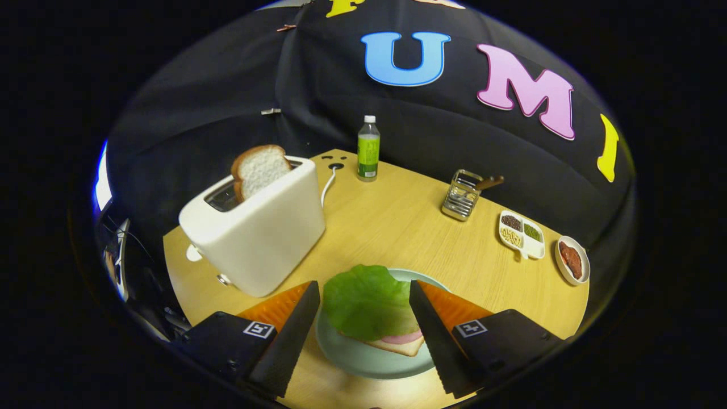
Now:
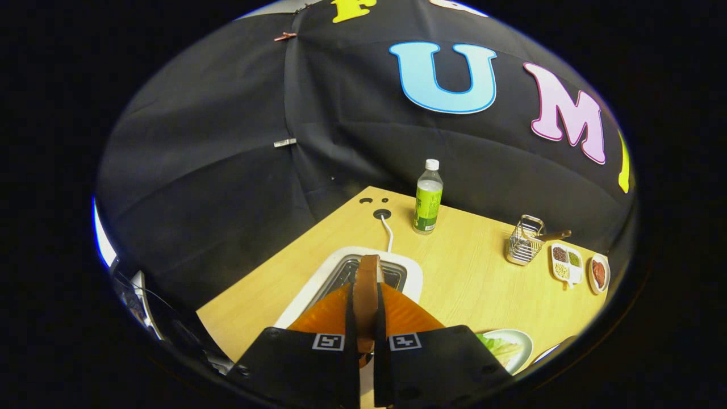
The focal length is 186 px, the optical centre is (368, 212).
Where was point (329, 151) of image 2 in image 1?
[305, 120]
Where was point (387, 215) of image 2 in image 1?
[340, 167]
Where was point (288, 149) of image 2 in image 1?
[272, 117]
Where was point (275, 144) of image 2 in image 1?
[262, 112]
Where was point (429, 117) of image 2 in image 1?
[386, 90]
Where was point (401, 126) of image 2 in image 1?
[363, 98]
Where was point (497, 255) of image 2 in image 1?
[432, 206]
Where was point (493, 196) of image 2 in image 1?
[441, 159]
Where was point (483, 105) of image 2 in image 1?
[430, 79]
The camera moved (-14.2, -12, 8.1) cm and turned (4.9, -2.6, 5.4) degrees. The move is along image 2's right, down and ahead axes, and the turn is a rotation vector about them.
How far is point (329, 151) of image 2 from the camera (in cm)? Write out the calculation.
In image 1: (305, 120)
Lens distortion: too large to triangulate
Estimated depth ≈ 71.9 cm
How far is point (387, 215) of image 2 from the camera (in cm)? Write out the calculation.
In image 1: (340, 167)
Lens distortion: too large to triangulate
Estimated depth ≈ 57.1 cm
